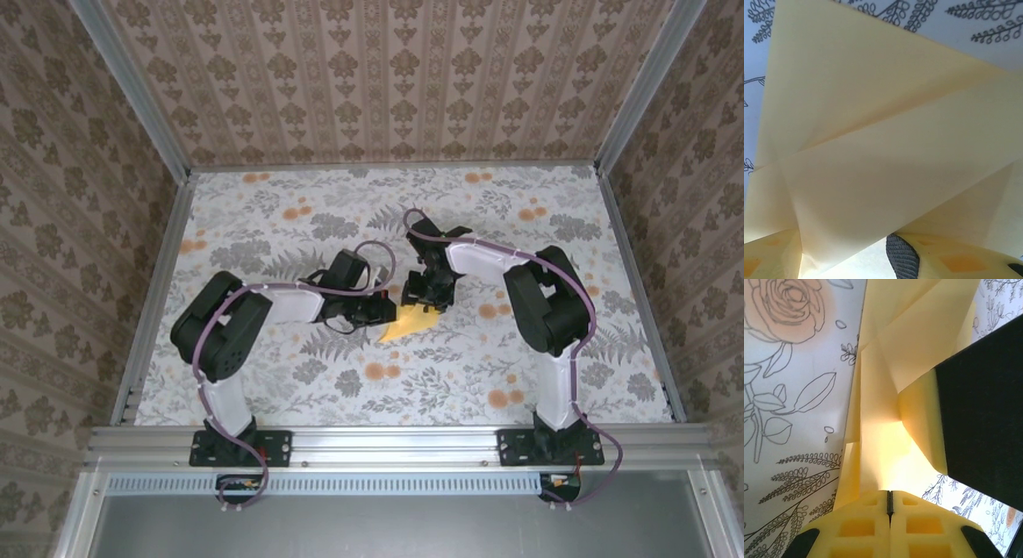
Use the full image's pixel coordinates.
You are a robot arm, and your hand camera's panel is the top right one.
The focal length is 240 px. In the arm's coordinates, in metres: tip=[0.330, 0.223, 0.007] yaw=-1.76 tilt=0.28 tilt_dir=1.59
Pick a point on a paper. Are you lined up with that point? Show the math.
Paper: pixel (865, 153)
Where the gripper would land: (851, 238)
Gap right in the image: about 0.005 m
Gap up in the image: about 0.040 m
Image right, in the arm's axes = (cos(yaw), sin(yaw)) = (cos(-1.76), sin(-1.76)) = (-0.188, -0.982)
Image up, in the arm's axes = (-sin(yaw), cos(yaw)) = (0.982, -0.188)
Move = gap right * image right + gap up * image up = 0.005 * (-0.188, -0.982) + 0.040 * (0.982, -0.188) = (0.038, -0.012) m
Goal = tip + move = (0.330, 0.223) + (0.038, -0.012) = (0.368, 0.211) m
Length of the move = sqrt(0.038^2 + (-0.012)^2) = 0.040 m
Lined up (within 0.02 m)? 0.040 >= 0.02, so no
